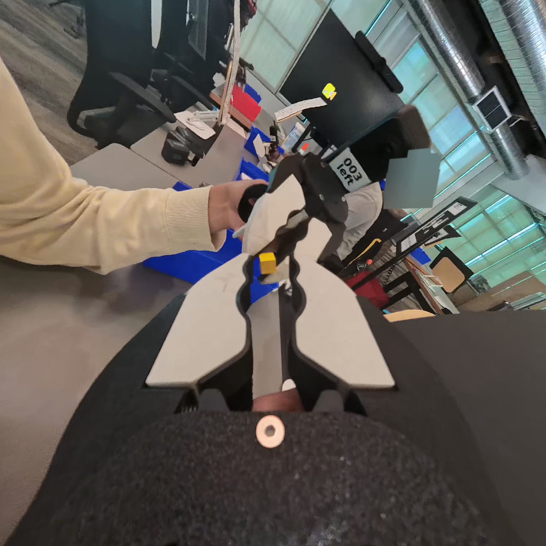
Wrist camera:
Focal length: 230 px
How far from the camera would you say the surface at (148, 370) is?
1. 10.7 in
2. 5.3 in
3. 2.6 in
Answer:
3
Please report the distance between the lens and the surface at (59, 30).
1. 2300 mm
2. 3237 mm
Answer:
1
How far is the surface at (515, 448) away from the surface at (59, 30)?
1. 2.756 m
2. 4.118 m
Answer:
2
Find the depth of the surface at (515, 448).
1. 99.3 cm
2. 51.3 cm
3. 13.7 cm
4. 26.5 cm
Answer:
4
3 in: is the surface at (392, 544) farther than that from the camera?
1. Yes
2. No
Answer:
2
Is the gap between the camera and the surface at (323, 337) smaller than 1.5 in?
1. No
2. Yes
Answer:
1
